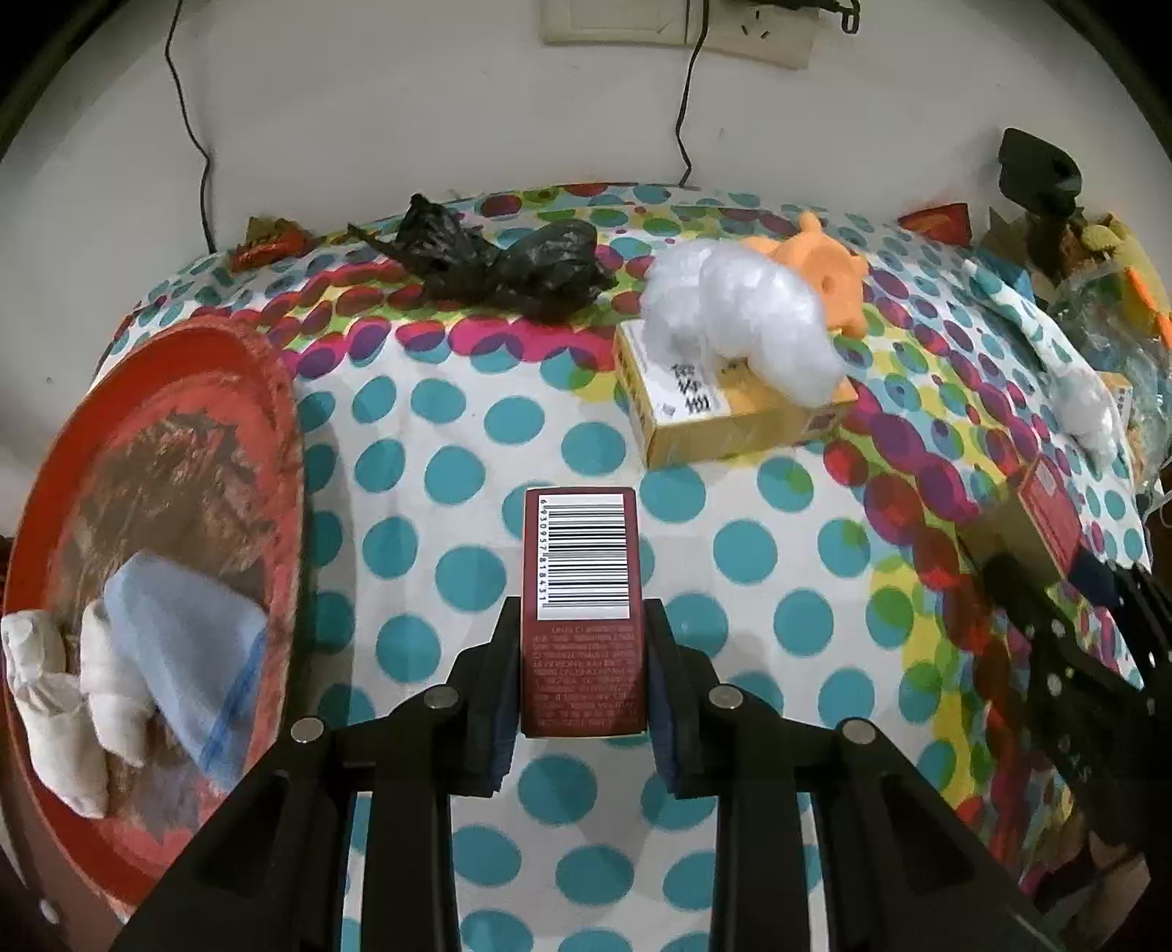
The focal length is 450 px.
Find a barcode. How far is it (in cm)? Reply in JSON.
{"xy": [584, 580], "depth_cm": 10.1}
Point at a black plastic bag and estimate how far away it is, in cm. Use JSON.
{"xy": [547, 275], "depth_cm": 17.0}
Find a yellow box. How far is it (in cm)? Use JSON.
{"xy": [689, 411], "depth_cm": 14.3}
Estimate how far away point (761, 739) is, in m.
0.064
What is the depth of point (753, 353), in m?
0.123
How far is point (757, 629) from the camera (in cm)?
14.0
